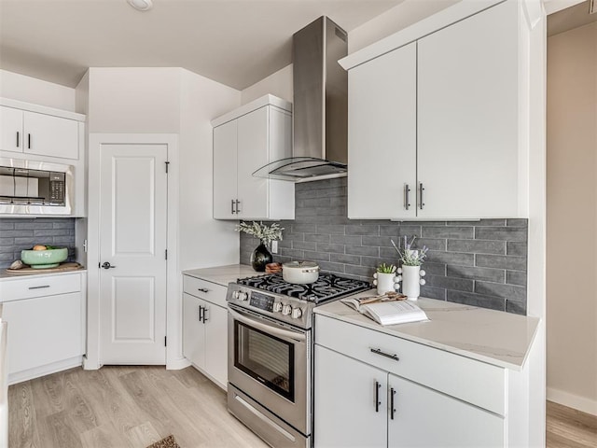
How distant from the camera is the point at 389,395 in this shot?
1454 millimetres

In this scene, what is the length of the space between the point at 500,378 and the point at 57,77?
4200mm

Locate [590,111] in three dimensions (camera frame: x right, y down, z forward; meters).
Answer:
(2.03, -0.78, 2.25)

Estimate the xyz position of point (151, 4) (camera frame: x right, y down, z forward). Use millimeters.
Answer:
(-971, -1451, 2141)

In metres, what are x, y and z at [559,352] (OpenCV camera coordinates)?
(1.94, 0.96, 2.42)

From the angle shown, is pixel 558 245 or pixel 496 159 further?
pixel 558 245

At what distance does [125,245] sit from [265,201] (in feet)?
4.66

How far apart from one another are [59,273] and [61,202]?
0.66 metres

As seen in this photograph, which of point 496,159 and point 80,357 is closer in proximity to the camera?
point 496,159

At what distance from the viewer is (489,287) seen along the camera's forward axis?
1.75m

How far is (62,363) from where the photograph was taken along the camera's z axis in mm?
2945

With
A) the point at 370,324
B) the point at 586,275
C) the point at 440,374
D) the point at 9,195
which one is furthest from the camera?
the point at 9,195

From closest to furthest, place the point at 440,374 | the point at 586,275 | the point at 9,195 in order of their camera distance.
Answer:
the point at 440,374 < the point at 586,275 < the point at 9,195

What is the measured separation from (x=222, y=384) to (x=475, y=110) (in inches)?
97.1

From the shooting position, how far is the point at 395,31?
7.10 feet

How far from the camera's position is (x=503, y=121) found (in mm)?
1432

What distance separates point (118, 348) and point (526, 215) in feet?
10.9

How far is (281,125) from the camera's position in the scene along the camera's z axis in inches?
104

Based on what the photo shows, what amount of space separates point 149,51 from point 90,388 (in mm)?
2827

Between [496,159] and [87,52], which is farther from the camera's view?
[87,52]

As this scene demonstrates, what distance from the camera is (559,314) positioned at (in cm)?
242

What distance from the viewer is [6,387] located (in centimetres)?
108

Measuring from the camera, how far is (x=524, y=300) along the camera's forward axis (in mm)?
1644
